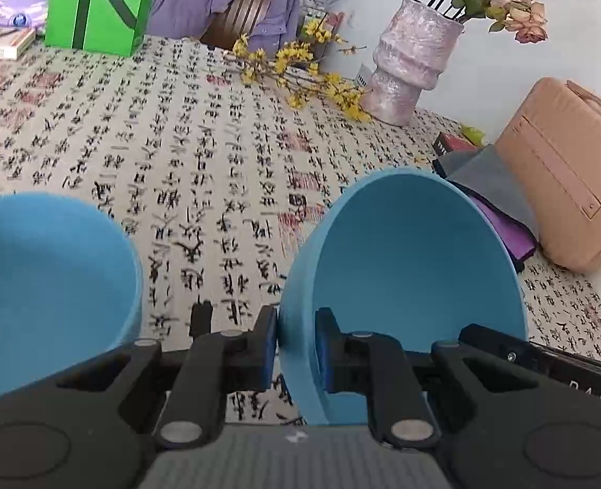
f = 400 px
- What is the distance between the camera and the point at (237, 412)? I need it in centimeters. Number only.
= 25.0
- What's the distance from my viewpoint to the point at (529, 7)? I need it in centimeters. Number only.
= 47.3
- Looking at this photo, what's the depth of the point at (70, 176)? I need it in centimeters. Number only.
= 34.2
